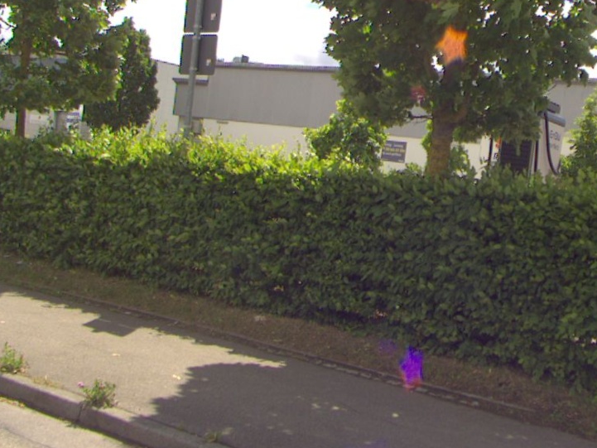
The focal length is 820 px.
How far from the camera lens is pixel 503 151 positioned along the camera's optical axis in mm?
8754

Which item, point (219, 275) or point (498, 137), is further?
point (219, 275)

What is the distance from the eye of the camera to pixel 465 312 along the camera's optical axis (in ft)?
22.5

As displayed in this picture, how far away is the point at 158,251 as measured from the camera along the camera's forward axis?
910 cm

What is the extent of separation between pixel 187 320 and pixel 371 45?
10.9 ft

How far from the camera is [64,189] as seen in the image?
33.6ft

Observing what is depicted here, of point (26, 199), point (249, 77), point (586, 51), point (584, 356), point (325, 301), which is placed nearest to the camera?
point (584, 356)

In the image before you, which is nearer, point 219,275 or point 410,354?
point 410,354

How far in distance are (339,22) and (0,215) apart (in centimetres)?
557

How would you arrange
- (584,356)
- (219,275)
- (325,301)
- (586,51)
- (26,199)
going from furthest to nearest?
(26,199)
(219,275)
(325,301)
(586,51)
(584,356)

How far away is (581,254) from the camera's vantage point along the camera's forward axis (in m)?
6.12

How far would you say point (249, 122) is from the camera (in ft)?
183

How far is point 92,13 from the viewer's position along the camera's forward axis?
1053 centimetres

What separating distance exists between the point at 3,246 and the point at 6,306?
3.50m

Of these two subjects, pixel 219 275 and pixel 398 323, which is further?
pixel 219 275

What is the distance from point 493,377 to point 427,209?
1477mm

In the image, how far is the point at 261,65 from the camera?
54999mm

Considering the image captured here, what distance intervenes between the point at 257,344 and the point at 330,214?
1.33m

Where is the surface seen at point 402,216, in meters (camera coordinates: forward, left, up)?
(7.15, -0.92, 0.06)

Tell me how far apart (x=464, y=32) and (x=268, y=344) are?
10.5 ft

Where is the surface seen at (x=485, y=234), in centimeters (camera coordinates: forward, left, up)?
(666, -156, -8)

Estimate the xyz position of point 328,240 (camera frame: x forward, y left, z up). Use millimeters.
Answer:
(7729, -297, -151)

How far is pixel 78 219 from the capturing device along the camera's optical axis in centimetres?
992
